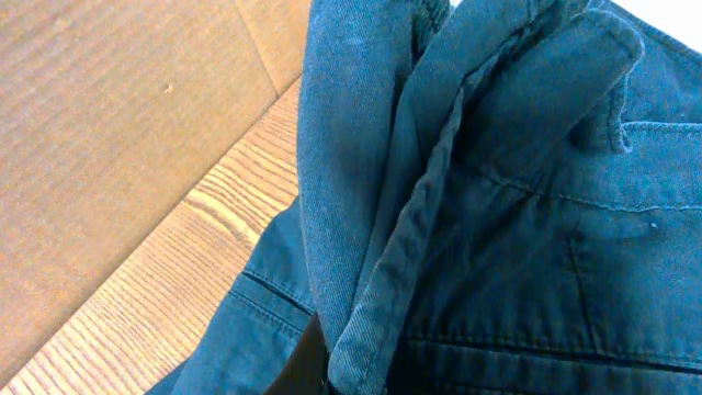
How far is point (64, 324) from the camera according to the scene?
0.27 meters

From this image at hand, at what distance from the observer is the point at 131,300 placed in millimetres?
269

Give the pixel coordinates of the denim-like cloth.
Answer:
(495, 219)

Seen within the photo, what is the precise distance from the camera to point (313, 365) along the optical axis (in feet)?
0.20

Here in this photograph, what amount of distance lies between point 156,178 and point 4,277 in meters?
0.11

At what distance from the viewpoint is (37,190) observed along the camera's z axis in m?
0.22

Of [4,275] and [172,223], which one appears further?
[172,223]

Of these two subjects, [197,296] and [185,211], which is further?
[185,211]

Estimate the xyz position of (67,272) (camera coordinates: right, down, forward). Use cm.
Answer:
(-20.7, 5.4, 25.5)

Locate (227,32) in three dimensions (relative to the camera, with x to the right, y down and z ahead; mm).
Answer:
(-100, -131, 280)

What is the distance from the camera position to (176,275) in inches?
10.79

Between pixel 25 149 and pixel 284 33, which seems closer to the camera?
pixel 25 149

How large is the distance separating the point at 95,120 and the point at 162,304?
0.14 meters

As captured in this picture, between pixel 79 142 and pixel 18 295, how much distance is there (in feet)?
0.37

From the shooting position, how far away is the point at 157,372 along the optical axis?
0.24 meters

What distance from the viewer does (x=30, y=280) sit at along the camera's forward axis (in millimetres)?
236

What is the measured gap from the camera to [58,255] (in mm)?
244

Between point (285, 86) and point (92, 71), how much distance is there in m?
0.18
